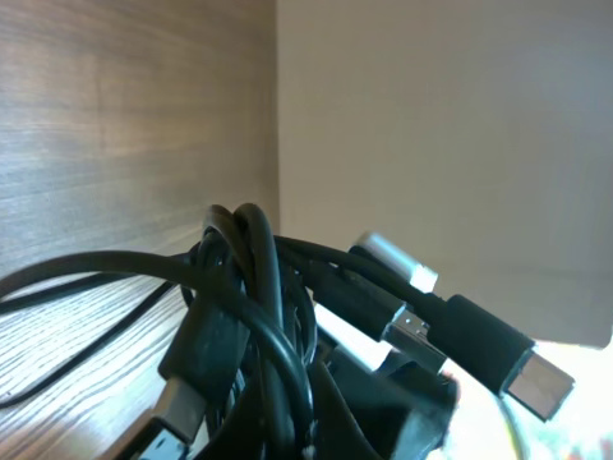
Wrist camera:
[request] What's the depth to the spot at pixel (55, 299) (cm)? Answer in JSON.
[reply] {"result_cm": 37.7}
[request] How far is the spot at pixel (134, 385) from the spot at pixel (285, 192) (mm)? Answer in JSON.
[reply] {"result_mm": 502}
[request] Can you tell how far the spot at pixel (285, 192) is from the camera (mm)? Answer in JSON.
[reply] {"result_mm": 886}
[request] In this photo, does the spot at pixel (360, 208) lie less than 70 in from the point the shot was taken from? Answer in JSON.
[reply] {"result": true}
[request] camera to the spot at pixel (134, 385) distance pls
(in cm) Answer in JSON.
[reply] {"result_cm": 49.5}
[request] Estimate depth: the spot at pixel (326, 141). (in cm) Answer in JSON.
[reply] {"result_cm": 83.3}
